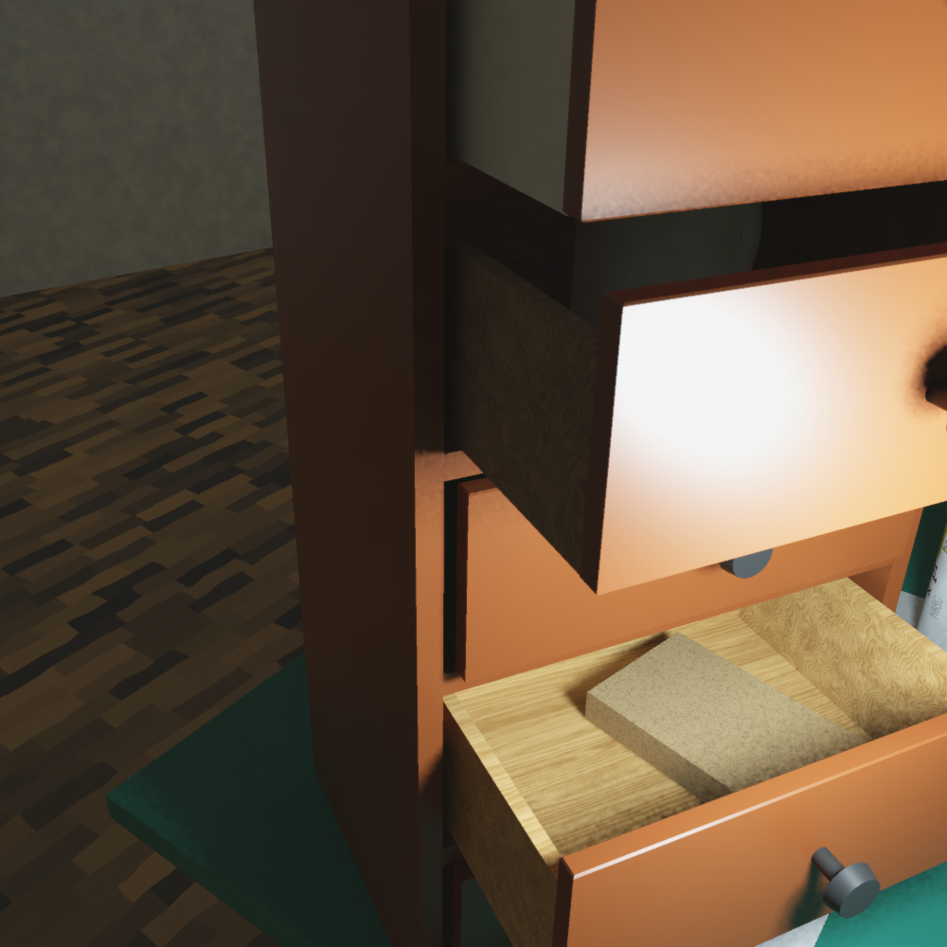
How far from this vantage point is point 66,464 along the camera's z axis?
8.931ft

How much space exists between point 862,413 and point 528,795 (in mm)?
328

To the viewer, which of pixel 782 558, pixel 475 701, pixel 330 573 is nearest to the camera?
pixel 782 558

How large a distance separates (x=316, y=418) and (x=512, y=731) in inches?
9.12

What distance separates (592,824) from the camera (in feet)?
1.924

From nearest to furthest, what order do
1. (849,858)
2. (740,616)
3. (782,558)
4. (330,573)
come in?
(849,858)
(782,558)
(330,573)
(740,616)

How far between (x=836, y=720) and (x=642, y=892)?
26.3 centimetres

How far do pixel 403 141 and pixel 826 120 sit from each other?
149mm

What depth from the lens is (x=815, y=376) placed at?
1.169ft

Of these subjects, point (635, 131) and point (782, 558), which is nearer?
point (635, 131)

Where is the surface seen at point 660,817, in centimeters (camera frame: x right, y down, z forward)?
(10.6, 19.6, 59.1)

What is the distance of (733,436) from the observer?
1.157ft

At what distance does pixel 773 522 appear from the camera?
1.252ft

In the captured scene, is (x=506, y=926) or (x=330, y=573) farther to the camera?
(x=330, y=573)

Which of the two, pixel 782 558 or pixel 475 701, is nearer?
pixel 782 558

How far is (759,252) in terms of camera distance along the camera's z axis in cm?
61.1

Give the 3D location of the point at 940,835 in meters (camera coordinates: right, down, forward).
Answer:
(0.248, 0.192, 0.552)

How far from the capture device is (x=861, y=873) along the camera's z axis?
481mm

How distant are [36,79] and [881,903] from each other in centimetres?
375.4

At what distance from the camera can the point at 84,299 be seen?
12.435 ft

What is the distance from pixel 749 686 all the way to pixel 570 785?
0.134 m

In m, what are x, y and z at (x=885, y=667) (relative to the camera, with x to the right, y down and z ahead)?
(0.248, 0.117, 0.627)

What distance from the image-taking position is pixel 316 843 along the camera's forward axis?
2.459 feet
